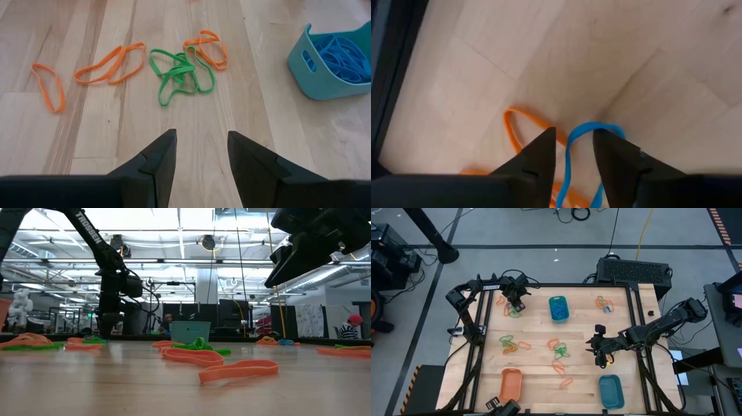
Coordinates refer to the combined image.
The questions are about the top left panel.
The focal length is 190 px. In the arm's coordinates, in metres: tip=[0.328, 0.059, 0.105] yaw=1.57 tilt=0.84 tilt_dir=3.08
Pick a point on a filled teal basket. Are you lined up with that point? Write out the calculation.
Filled teal basket: pixel (304, 72)
Going straight down, the gripper lands at: (189, 168)
Error right in the picture: about 0.158 m
Error up in the picture: about 0.123 m
Picture right, in the arm's axes = (cos(yaw), sin(yaw)) = (cos(1.57), sin(1.57)) = (0.001, 1.000)
Picture up, in the arm's axes = (-sin(yaw), cos(yaw)) = (-1.000, 0.001)
Move = error right * picture right + error up * picture up = 0.158 * (0.001, 1.000) + 0.123 * (-1.000, 0.001) = (-0.123, 0.158) m
Goal = tip + move = (0.328, 0.059) + (-0.123, 0.158) = (0.205, 0.217) m
Distance to move = sqrt((-0.123)^2 + 0.158^2) = 0.200 m
Lined up (within 0.02 m)? 0.200 >= 0.02, so no
